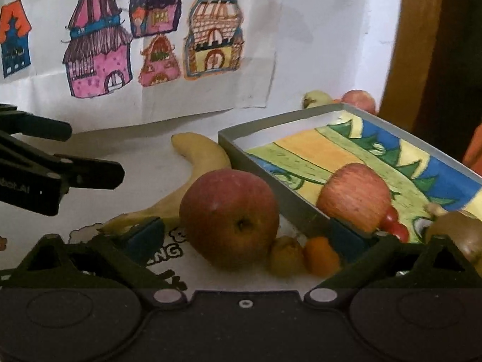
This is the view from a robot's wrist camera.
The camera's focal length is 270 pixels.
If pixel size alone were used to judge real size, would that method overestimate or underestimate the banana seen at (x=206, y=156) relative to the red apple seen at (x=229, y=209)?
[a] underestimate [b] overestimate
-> [a] underestimate
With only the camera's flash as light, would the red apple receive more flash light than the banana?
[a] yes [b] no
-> [a] yes
